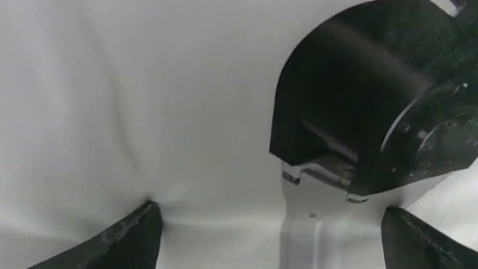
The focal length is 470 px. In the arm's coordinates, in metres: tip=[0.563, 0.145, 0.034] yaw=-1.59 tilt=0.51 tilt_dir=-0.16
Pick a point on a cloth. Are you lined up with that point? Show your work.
Cloth: at (106, 20)
Going straight down, the gripper lands at: (274, 212)
Error right in the picture ≈ -0.042 m
Error up in the picture ≈ 0.060 m
Picture right, in the arm's axes = (cos(yaw), sin(yaw)) = (cos(-1.59), sin(-1.59)) = (-0.019, -1.000)
Picture up, in the arm's axes = (-sin(yaw), cos(yaw)) = (1.000, -0.019)
Move = error right × picture right + error up × picture up = -0.042 × (-0.019, -1.000) + 0.060 × (1.000, -0.019) = (0.061, 0.041) m
Target = tip + move = (0.563, 0.145) + (0.061, 0.041) = (0.624, 0.186) m
Distance to move = √(0.061² + 0.041²) = 0.073 m
Lined up (within 0.02 m)? 0.073 ≥ 0.02, so no
